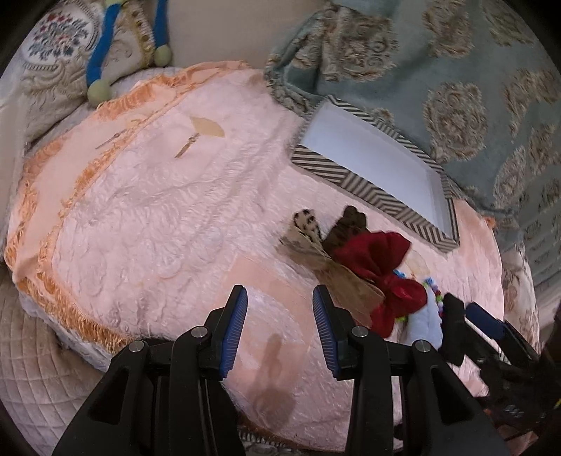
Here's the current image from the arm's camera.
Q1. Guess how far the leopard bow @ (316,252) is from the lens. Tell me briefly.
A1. Depth: 20.6 cm.

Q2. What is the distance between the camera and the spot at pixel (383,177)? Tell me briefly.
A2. Roughly 34.4 cm from the viewpoint.

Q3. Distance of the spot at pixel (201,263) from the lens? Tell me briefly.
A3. About 18.4 cm.

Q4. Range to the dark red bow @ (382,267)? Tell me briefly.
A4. Roughly 17.8 cm.

